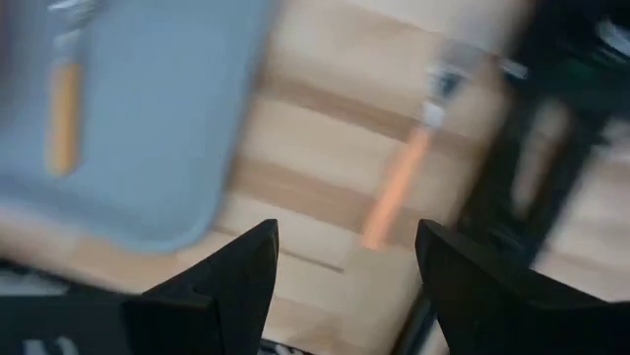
**how far is the fork at pixel (x=399, y=192) away from the gripper tips
Answer in a sentence.**
The separation between the fingertips and the fork at pixel (x=399, y=192) measures 18.2 centimetres.

